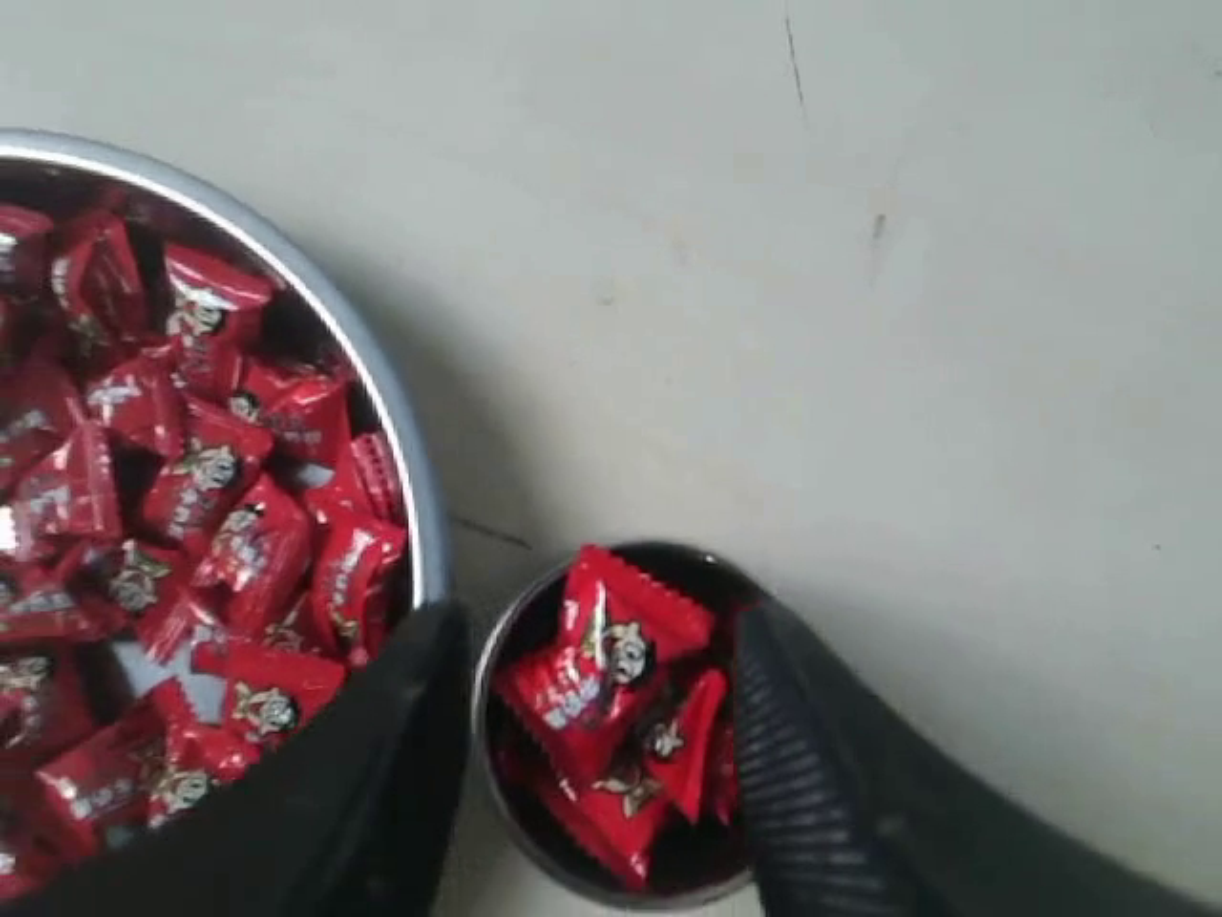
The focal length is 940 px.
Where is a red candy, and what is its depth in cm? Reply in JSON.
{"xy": [197, 488], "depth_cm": 24.0}
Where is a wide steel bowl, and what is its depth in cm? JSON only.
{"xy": [52, 172], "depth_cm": 23.6}
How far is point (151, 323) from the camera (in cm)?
25.1
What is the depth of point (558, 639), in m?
0.177
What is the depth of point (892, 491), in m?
0.261
